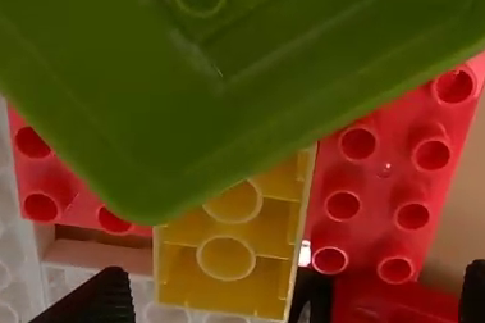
Suppose the gripper picks items starting from the bottom of the frame and working up. Which of the studded red block at (384, 169) or the yellow block at (225, 258) does it pick second?
a: the yellow block
b: the studded red block
b
If this image were rotated 180 degrees, on which side of the studded red block at (384, 169) would the yellow block at (225, 258) be, right or left?
a: right
b: left
a
Seen from the reverse side of a transparent slide of this photo, which side of the studded red block at (384, 169) is the yellow block at (225, 258) on: right or left?
a: right
b: left
a
